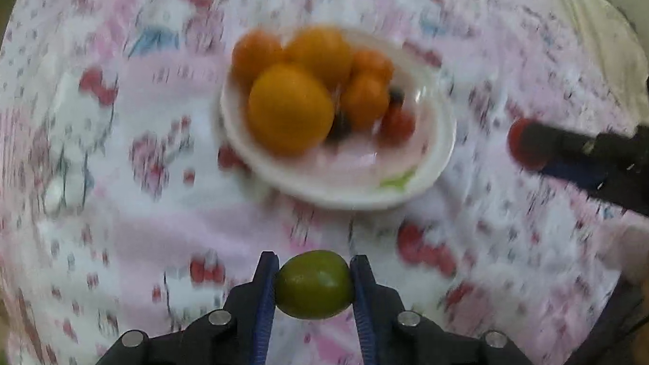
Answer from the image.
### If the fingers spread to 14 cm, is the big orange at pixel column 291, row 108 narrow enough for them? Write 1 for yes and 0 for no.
1

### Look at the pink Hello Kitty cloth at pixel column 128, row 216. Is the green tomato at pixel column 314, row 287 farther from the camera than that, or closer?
closer

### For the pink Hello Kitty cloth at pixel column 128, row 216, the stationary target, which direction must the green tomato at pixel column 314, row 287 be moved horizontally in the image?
left

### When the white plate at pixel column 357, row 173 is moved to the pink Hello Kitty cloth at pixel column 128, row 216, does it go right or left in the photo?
left

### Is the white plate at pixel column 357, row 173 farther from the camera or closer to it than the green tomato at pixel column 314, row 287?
farther

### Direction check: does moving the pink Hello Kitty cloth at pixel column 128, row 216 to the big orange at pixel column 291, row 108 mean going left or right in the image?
right

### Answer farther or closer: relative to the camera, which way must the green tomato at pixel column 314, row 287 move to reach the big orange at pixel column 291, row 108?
farther

